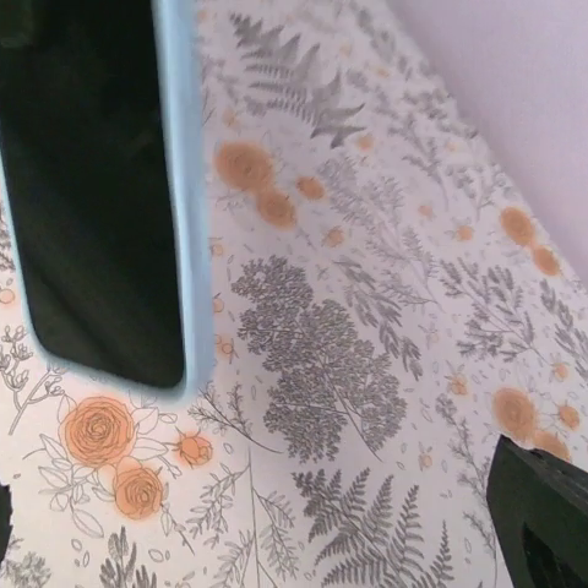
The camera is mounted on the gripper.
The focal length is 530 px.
**Question:** Based on the hand-eye camera, up or down to aim at the case at (186,184)?
**Answer:** up

**Question:** State whether the case at (186,184) appears left or right of the gripper.
**Answer:** left

**Question:** How far is the case at (186,184) from me, looking through this camera? Report lengths in cm.
**Answer:** 13.0 cm

